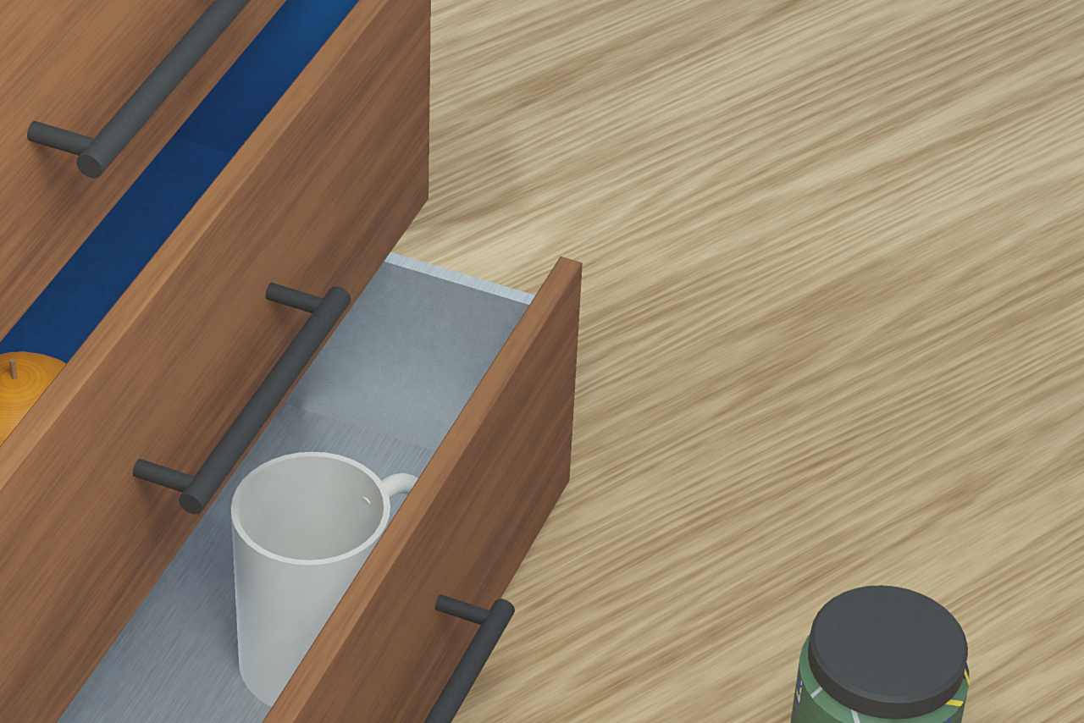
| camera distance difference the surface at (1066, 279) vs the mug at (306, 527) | 0.3 m |
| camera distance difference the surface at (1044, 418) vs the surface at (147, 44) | 0.4 m |
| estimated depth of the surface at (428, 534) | 1.3 m |
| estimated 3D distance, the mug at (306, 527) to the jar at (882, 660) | 0.3 m |
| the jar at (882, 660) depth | 1.3 m |
